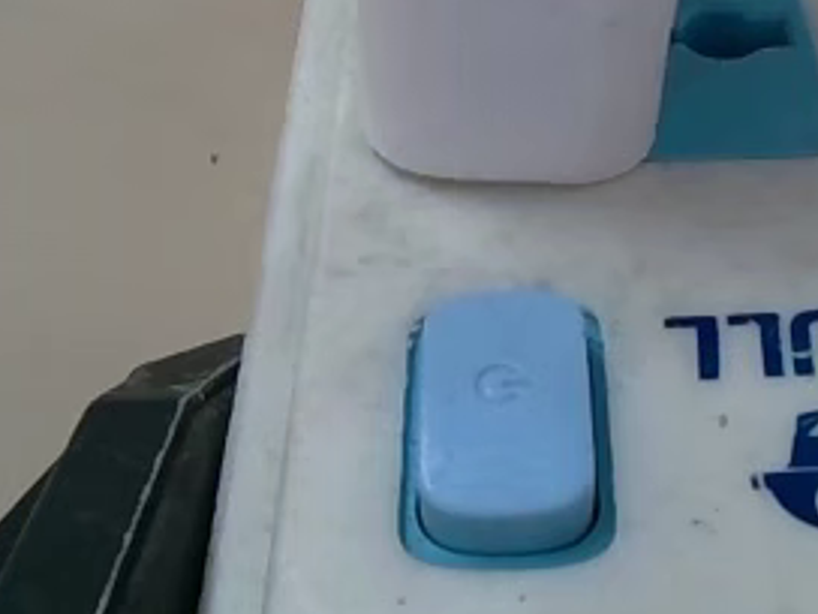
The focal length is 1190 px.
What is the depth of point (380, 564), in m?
0.067
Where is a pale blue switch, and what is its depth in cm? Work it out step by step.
Position in the image: (500, 365)
Edges: (410, 428), (590, 418)
Apparent size = √((590 − 410)² + (428 − 418)²) = 180 px
Real size ≈ 1.1 cm
Distance from the camera = focal length × real size ÷ apparent size = 1190 × 1.1 ÷ 180 = 7.3 cm
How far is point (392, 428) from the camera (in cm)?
7.3
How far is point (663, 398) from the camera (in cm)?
7.5
